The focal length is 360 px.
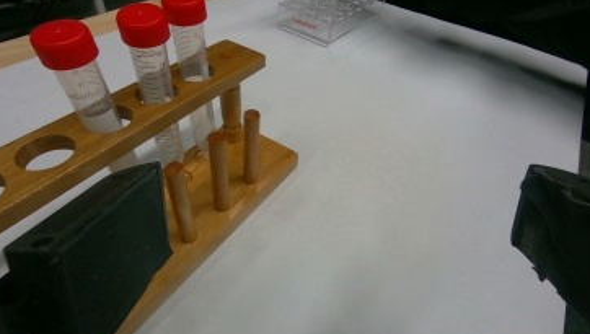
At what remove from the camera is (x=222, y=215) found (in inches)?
8.89

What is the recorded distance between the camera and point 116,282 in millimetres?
71

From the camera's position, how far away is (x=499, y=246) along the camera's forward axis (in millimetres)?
240

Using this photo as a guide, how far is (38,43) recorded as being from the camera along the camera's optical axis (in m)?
0.13

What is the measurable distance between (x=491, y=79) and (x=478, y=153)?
0.16 meters

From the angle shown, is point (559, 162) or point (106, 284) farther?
point (559, 162)

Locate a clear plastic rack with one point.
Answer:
[331,5]

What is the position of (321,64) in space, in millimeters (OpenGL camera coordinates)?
(31, 119, -407)

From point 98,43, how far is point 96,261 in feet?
1.35

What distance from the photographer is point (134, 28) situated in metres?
0.15

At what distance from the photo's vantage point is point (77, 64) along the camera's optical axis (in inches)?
5.54

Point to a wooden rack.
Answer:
(206,170)

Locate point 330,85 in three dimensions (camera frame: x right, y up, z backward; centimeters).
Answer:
(3.8, 8.7, -37.6)

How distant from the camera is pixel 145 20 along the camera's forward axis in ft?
0.50

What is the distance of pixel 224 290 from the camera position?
0.21 m

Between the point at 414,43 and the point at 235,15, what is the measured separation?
0.25 metres

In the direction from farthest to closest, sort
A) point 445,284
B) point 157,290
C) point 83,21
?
point 83,21 > point 445,284 > point 157,290

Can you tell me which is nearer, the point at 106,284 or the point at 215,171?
the point at 106,284

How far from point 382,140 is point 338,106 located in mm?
60
